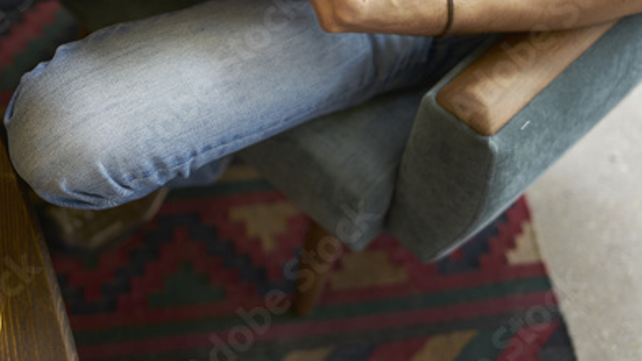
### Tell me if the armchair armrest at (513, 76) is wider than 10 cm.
nope

